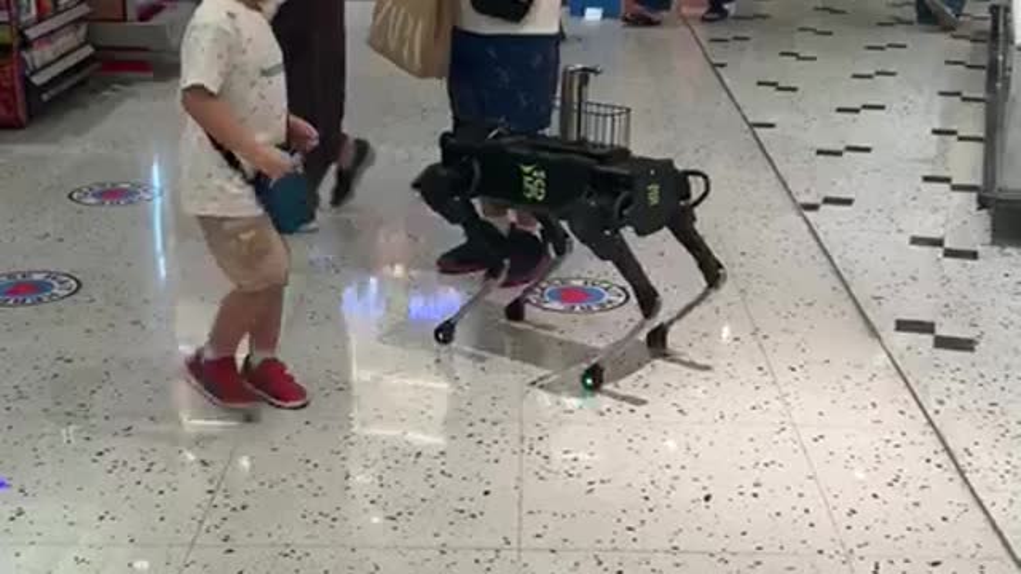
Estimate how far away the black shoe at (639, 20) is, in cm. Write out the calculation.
Edges: (622, 19), (661, 19)
Real size parallel to the image plane: about 23.5 cm
Apparent size = 661 - 622 = 39 px
Focal length: about 1340 px
Depth = focal length * real size / apparent size = 1340 * 23.5 / 39 = 807.4 cm
